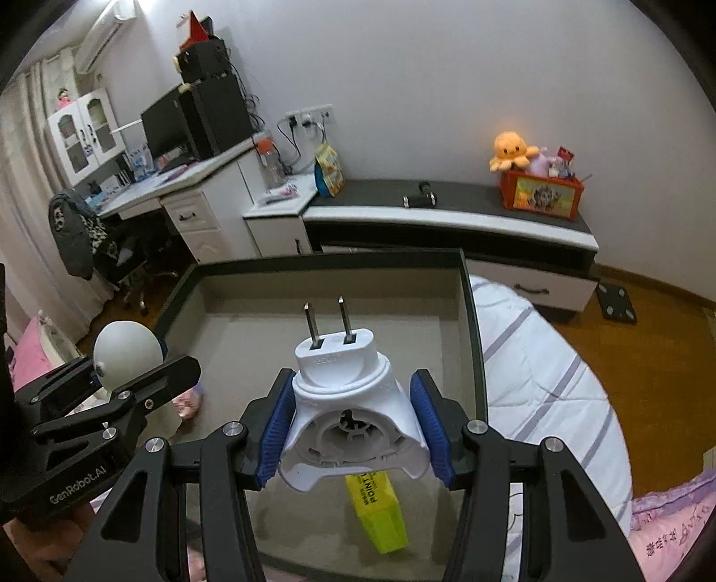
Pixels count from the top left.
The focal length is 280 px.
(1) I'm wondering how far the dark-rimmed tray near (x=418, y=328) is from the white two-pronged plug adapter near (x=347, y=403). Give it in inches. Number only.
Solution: 6.3
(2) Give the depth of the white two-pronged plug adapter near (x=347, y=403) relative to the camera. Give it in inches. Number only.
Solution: 3.4
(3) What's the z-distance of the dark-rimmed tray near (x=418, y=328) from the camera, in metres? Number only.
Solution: 0.235
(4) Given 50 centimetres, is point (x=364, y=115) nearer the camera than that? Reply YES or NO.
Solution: NO
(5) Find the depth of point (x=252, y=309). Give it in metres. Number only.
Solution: 0.285
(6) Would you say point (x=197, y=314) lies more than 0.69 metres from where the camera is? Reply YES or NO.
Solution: NO
